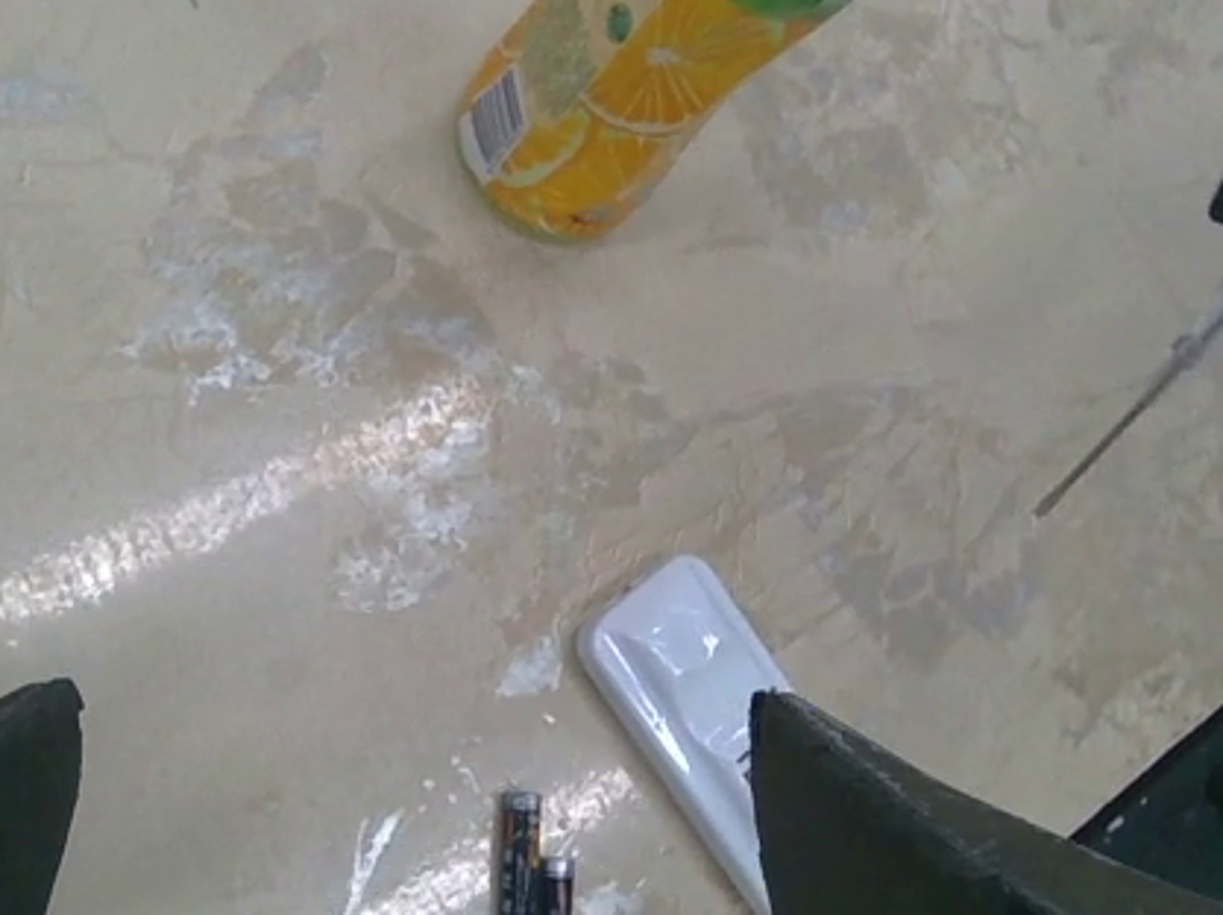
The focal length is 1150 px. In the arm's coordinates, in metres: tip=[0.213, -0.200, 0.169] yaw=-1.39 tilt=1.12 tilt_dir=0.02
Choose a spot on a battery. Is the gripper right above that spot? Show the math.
Battery: pixel (517, 913)
Where the gripper would land: (234, 768)
Offset right in the image ~ 0.078 m
Offset up in the image ~ -0.037 m
Image right, in the arm's axes = (cos(yaw), sin(yaw)) = (cos(-1.39), sin(-1.39)) = (0.180, -0.984)
Image up, in the arm's axes = (-sin(yaw), cos(yaw)) = (0.984, 0.180)
Move = offset right * image right + offset up * image up = 0.078 * (0.180, -0.984) + (-0.037) * (0.984, 0.180) = (-0.022, -0.083) m
Target = tip + move = (0.213, -0.200) + (-0.022, -0.083) = (0.191, -0.283) m
Length of the move = sqrt((-0.022)**2 + (-0.083)**2) = 0.086 m
Lined up (within 0.02 m)? 0.086 >= 0.02, so no
